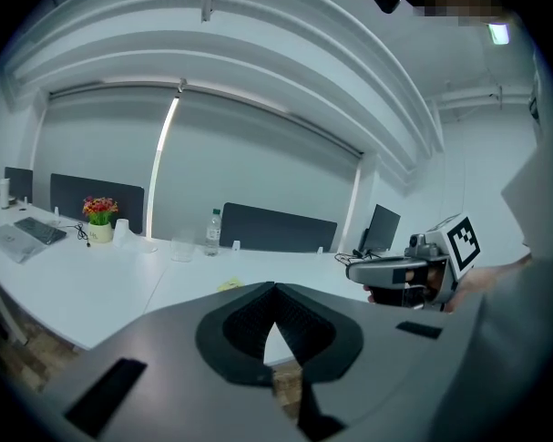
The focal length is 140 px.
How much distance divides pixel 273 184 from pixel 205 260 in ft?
2.35

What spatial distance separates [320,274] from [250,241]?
406 mm

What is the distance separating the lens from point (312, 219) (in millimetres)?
879

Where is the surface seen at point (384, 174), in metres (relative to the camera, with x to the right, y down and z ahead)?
(1.181, -0.503, 1.244)

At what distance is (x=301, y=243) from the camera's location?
2.909 feet

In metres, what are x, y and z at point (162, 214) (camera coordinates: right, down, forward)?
(-0.785, -0.040, 0.787)

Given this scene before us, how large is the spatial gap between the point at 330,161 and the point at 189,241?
126.1 cm

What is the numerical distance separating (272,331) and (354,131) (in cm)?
146.0

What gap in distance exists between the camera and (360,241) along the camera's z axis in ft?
4.11

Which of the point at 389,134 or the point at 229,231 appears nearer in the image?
the point at 229,231

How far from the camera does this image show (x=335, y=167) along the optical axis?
1.21m

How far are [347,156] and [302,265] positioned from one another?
1.19 meters

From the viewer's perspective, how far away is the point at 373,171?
1.17 metres

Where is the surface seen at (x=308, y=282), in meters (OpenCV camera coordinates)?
(0.139, 0.271, 0.566)

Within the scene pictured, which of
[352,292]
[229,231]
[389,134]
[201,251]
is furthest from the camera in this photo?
[389,134]

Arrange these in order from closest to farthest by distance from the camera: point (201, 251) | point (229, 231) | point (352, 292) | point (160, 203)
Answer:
point (352, 292), point (201, 251), point (229, 231), point (160, 203)

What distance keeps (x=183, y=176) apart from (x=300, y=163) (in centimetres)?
88.0

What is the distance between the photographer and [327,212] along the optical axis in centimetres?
127.6

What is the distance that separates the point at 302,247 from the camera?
90.2 cm

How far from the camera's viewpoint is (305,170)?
3.601ft

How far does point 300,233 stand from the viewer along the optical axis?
86.5 centimetres

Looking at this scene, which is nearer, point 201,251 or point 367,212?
point 201,251

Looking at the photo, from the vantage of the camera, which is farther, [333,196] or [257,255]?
[333,196]
